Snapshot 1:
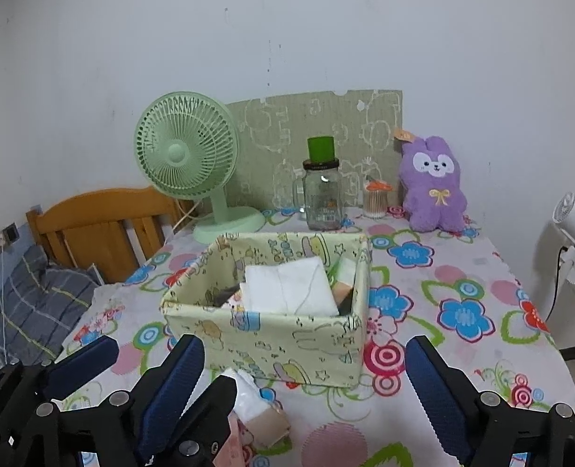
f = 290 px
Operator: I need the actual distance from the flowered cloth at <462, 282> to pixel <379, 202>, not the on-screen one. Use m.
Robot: Roughly 0.28 metres.
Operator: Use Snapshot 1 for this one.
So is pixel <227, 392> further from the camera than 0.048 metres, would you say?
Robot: Yes
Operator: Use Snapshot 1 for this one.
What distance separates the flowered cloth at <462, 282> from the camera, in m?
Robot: I'd estimate 0.37 metres.
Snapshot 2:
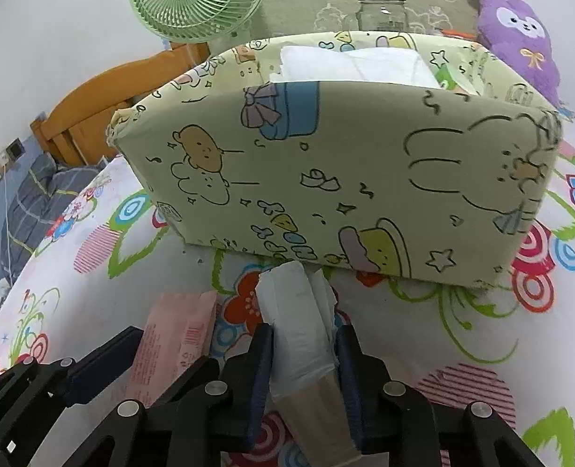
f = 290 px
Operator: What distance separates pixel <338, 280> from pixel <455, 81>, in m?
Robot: It comes to 0.13 metres.
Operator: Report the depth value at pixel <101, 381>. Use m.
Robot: I'd say 0.10 metres.
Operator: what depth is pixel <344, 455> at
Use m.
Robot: Its depth is about 0.08 metres.
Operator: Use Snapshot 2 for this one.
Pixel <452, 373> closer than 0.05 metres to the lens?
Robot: No
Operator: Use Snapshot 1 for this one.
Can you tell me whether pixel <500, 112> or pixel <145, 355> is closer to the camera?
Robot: Going with pixel <145, 355>.
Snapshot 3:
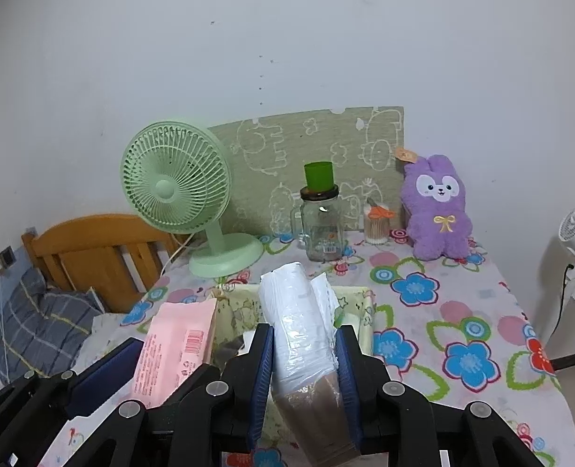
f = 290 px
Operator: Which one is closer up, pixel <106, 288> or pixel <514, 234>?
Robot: Pixel <514, 234> is closest.
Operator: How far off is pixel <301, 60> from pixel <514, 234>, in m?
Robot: About 0.66 metres, straight-line.
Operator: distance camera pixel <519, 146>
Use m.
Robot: I'd estimate 0.49 metres.
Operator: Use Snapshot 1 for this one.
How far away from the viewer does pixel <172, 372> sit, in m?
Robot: Roughly 0.08 metres.
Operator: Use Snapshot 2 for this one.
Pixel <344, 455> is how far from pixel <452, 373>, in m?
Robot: Estimated: 0.06 metres.
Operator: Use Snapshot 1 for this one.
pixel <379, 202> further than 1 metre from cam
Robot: No
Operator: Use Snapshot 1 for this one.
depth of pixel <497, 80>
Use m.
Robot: 0.48 metres from the camera.
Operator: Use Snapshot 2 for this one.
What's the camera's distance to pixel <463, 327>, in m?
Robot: 0.11 metres, roughly.
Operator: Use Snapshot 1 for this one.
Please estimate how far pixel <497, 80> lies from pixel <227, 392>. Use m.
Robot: About 0.77 metres.
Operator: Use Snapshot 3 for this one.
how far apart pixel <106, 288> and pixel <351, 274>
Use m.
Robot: About 0.90 metres, straight-line.
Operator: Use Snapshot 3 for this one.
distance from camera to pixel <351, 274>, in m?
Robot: Roughly 0.51 metres from the viewpoint.
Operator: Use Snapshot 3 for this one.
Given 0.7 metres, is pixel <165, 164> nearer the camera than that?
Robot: Yes
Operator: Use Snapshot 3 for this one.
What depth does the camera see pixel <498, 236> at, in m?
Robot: About 0.59 metres.
